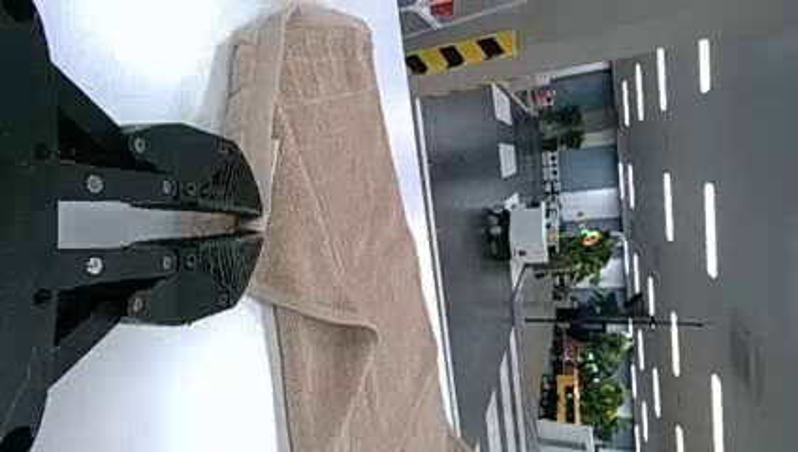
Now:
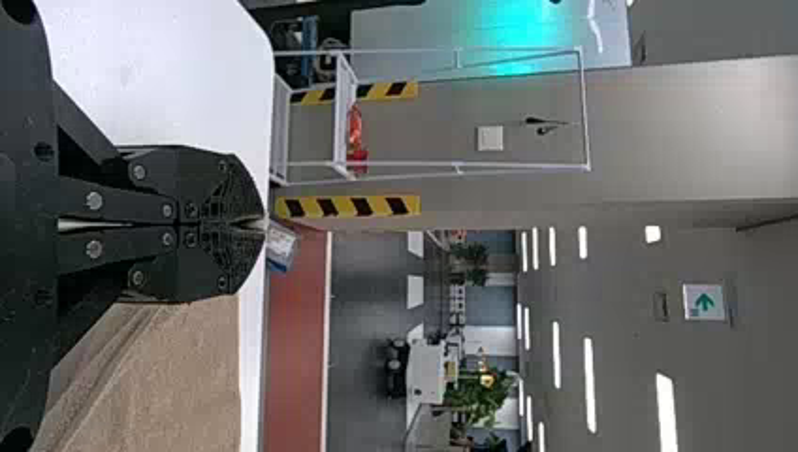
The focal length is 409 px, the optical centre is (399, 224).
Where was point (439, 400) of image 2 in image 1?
[544, 258]
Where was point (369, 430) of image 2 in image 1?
[480, 289]
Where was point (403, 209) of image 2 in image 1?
[498, 50]
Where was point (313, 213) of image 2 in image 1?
hidden
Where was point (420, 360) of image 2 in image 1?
[521, 223]
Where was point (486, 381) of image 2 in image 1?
[589, 242]
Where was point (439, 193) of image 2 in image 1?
[537, 21]
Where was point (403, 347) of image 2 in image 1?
[503, 213]
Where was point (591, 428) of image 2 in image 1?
[712, 274]
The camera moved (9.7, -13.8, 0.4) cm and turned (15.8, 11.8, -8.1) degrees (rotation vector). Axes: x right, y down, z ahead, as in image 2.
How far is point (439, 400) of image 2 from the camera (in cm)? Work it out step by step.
Same point in image 1: (544, 258)
Lens distortion: small
Corrected for the turn = (544, 258) rotated by (-15.8, -11.8, 8.1) degrees = (446, 388)
Shift in y = 388 − 400 = -12 px
Pixels from centre = 388 − 224 = 164 px
Depth = (focal length × move down − pixels from centre × move ahead) / shift = (409 × (-13.8) − 164 × 0.4) / (-12) = (-5644.2 − 65.6) / (-12) = -5709.8 / (-12) = 475.8 cm
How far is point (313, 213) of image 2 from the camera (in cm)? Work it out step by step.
Same point in image 1: hidden, so can't triangulate
Estimated depth ≈ 219.9 cm
